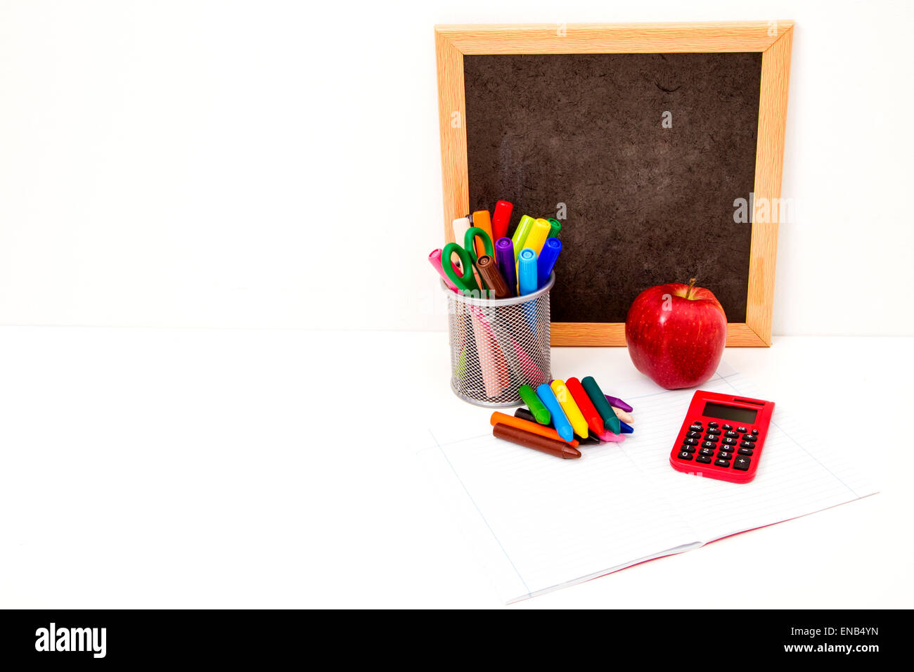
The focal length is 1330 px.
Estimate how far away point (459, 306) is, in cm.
106.7
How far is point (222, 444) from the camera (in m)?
1.05
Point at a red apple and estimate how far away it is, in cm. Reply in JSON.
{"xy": [676, 334], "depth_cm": 106.2}
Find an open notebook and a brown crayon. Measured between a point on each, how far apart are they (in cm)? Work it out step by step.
Open notebook: at (623, 493), depth: about 96.2 cm
Brown crayon: at (536, 441), depth: about 100.9 cm
Difference across the image: about 6.9 cm
Depth difference = 100.9 - 96.2 = 4.7 cm
Total distance = sqrt(difference across the image^2 + depth difference^2) = sqrt(6.9^2 + 4.7^2) = 8.3 cm
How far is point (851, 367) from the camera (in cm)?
112.6
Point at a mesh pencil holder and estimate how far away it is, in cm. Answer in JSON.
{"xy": [498, 346], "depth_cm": 106.1}
